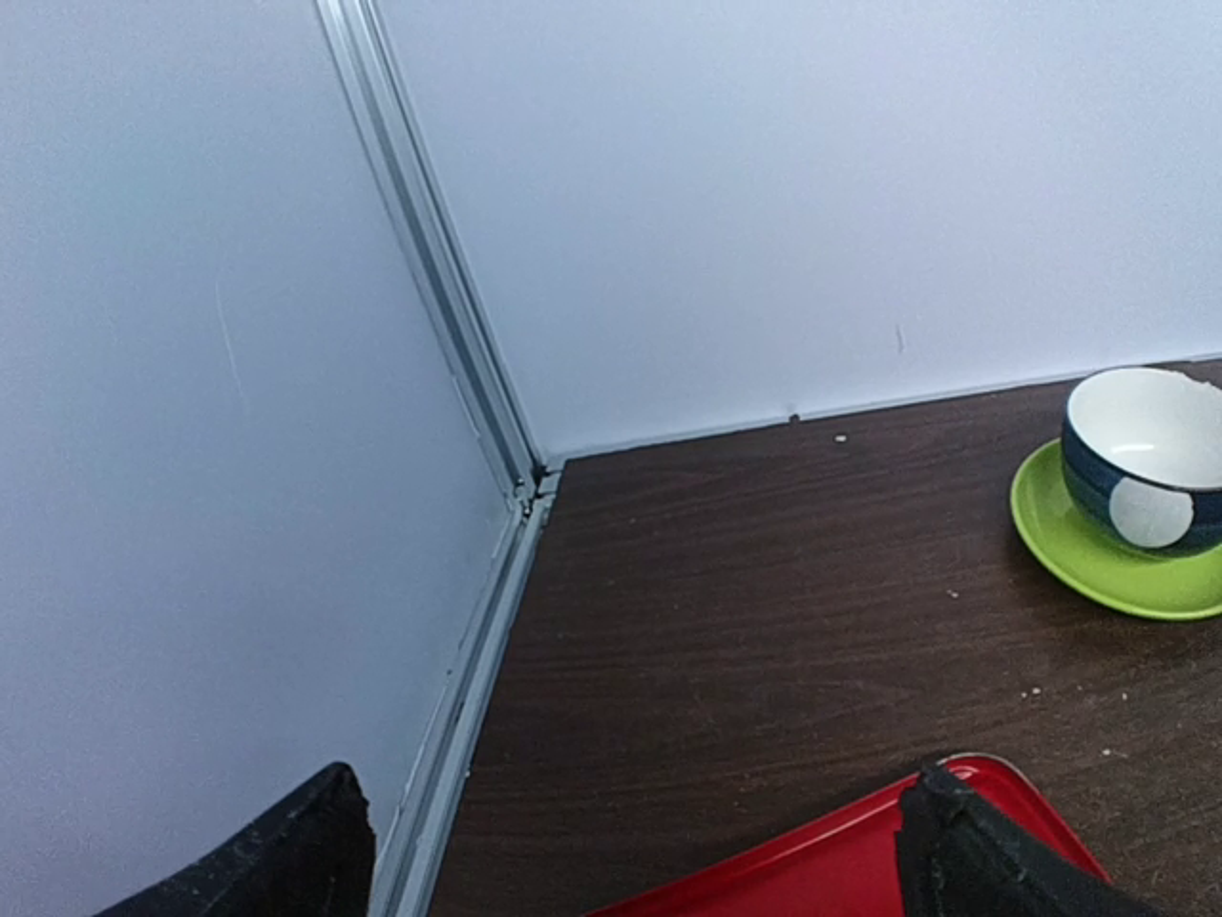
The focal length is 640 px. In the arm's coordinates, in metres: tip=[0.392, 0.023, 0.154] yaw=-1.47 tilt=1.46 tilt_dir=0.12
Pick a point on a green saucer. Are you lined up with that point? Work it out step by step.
Green saucer: at (1169, 591)
Where the gripper would land if it went straight down: below the image
Error right in the image ≈ 0.231 m
Error up in the image ≈ 0.117 m
Image right, in the arm's axes = (cos(yaw), sin(yaw)) = (cos(-1.47), sin(-1.47)) = (0.101, -0.995)
Image up, in the arm's axes = (-sin(yaw), cos(yaw)) = (0.995, 0.101)
Move = error right × image right + error up × image up = 0.231 × (0.101, -0.995) + 0.117 × (0.995, 0.101) = (0.140, -0.218) m
Target = tip + move = (0.392, 0.023) + (0.140, -0.218) = (0.532, -0.195) m
Length of the move = √(0.140² + (-0.218)²) = 0.259 m
Lined up (within 0.02 m)? 0.259 ≥ 0.02, so no
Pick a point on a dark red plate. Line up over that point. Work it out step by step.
Dark red plate: at (829, 868)
Where the gripper would land if it went straight down: below the image
Error right in the image ≈ 0.037 m
Error up in the image ≈ 0.044 m
Image right, in the arm's axes = (cos(yaw), sin(yaw)) = (cos(-1.47), sin(-1.47)) = (0.101, -0.995)
Image up, in the arm's axes = (-sin(yaw), cos(yaw)) = (0.995, 0.101)
Move = error right × image right + error up × image up = 0.037 × (0.101, -0.995) + 0.044 × (0.995, 0.101) = (0.048, -0.032) m
Target = tip + move = (0.392, 0.023) + (0.048, -0.032) = (0.440, -0.009) m
Length of the move = √(0.048² + (-0.032)²) = 0.058 m
Already lined up (within 0.02 m)? 0.058 ≥ 0.02, so no
